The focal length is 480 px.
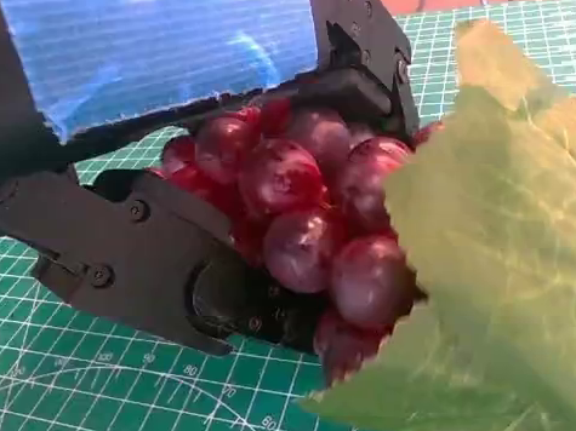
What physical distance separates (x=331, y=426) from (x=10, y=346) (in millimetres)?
119

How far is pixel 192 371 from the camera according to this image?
0.470 feet

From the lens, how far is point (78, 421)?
140 mm

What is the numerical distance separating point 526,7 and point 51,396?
1.029ft

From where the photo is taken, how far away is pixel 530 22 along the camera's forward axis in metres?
0.262

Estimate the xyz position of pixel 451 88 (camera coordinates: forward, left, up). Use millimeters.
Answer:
(224, -79, 61)

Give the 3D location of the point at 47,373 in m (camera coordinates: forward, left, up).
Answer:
(0.157, 0.077, -0.051)

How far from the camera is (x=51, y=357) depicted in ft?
0.531

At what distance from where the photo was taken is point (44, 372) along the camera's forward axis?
15.8cm

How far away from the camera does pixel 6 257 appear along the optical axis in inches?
8.29

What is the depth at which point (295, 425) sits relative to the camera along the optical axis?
0.400 feet

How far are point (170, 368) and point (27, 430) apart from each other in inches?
1.70

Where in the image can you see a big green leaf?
(537, 273)

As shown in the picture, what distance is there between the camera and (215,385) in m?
0.137
